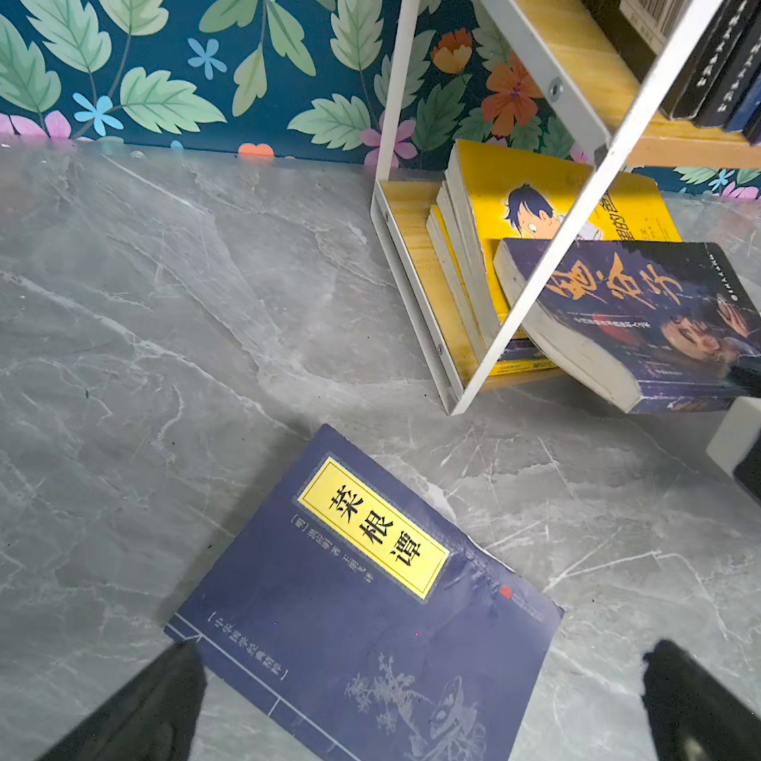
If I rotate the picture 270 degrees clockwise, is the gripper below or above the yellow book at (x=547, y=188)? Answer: Below.
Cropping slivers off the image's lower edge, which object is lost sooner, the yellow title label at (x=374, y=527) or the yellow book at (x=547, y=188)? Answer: The yellow title label.
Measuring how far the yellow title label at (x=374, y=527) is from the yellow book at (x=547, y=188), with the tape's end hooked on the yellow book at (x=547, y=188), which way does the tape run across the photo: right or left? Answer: Left.
